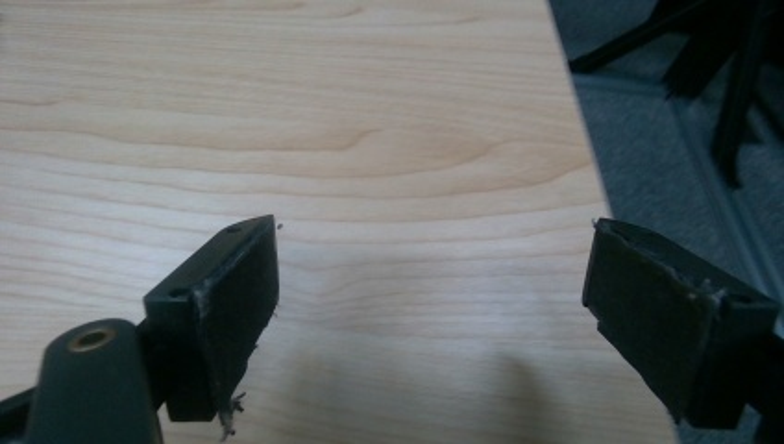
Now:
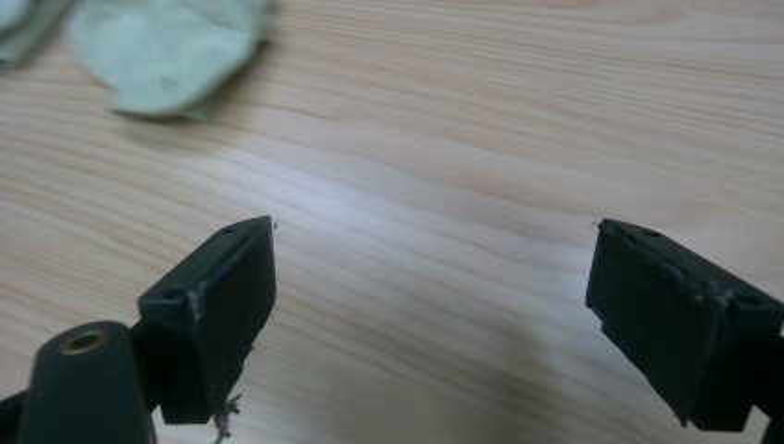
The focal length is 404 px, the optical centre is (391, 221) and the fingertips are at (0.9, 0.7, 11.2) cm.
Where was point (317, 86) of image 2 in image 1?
[32, 79]
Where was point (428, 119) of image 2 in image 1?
[141, 96]
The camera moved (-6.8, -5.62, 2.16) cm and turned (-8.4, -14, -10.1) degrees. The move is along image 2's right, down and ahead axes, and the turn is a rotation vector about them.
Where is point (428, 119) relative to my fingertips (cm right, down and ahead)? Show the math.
Same point in image 1: (141, 96)
Lens distortion: small
With the camera's turn undone = (141, 96) rotated by (8.4, 14, 10.1) degrees = (279, 12)
Parallax in x = 279 - 428 = -149 px
Pixels from centre = 279 - 391 = -112 px
Depth = (focal length * move right - pixels from centre * move ahead) / parallax = (404 * (-6.8) - (-112) * 2.16) / (-149) = (-2747.2 - (-241.92)) / (-149) = -2505.28 / (-149) = 16.8 cm
Right of the camera = (x - centre x) * depth / focal length = (428 - 391) * 16.8 / 404 = 1.5 cm
Down from the camera = (y - centre y) * depth / focal length = (119 - 221) * 16.8 / 404 = -4.2 cm
Offset = (right, down, depth) - fingertips = (1.5, -4.2, 16.8) - (0.9, 0.7, 11.2) = (0.6, -4.9, 5.6) cm
Would the fingertips close on that exact spot? no
